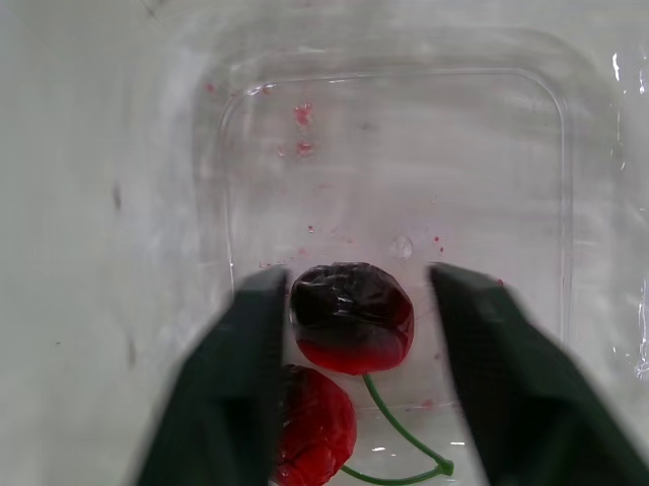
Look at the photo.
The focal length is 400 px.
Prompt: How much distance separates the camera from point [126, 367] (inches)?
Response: 4.5 in

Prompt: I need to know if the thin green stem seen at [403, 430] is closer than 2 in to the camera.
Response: no

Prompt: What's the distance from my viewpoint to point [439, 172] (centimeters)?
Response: 11.1 cm

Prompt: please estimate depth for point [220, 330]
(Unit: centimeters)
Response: 7.1 cm

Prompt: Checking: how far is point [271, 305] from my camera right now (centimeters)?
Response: 8.0 cm

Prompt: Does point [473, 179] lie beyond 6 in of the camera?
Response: no

